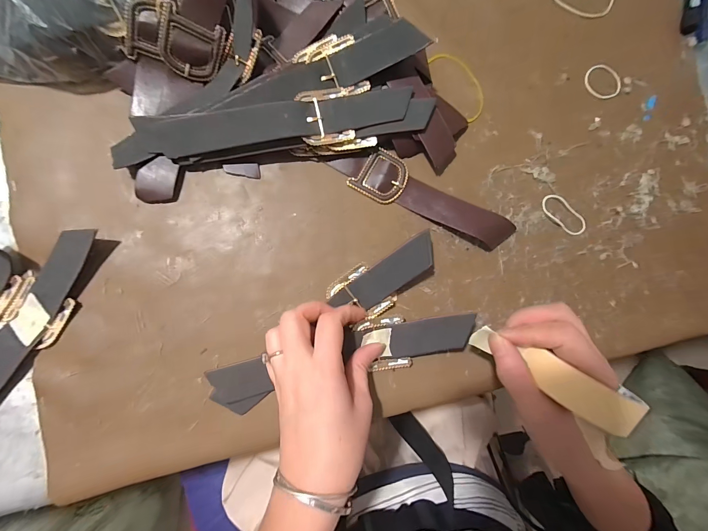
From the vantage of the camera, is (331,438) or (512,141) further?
(512,141)

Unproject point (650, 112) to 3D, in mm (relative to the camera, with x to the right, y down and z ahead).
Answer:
(320, -165, 339)

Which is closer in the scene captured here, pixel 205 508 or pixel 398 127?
pixel 398 127

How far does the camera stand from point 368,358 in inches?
10.63

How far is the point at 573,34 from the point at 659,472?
3.270 feet

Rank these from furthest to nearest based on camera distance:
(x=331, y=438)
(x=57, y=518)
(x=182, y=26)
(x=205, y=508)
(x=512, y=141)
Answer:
(x=57, y=518) → (x=205, y=508) → (x=512, y=141) → (x=182, y=26) → (x=331, y=438)

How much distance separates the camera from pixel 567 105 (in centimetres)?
33.4

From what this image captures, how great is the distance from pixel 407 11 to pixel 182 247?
33.4 centimetres

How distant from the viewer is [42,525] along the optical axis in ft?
1.77

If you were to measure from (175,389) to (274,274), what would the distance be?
12.8 centimetres

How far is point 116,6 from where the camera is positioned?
0.834 ft

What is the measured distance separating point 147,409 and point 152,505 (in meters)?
0.61

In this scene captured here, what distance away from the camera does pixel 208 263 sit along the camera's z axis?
0.927 ft

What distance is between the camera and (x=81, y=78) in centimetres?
28.2

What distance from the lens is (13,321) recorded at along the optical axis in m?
0.26

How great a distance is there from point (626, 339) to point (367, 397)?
0.26m

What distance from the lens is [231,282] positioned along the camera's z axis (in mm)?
283

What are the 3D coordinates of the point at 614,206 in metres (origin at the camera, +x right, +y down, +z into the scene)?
(0.269, -0.061, 0.325)

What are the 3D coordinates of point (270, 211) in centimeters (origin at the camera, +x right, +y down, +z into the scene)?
(-7.8, -5.1, 29.4)

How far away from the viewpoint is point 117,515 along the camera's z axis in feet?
2.04

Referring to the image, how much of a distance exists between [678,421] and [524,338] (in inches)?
41.88

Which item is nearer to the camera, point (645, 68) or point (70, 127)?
point (70, 127)

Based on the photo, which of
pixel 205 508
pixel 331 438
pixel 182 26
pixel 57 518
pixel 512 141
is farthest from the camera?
pixel 57 518
